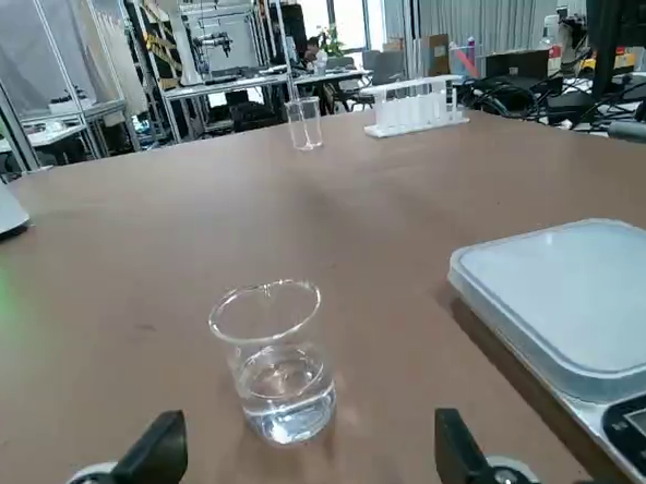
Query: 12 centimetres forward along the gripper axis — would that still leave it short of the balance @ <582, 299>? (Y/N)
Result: N.
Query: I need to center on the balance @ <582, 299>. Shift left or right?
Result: Right.
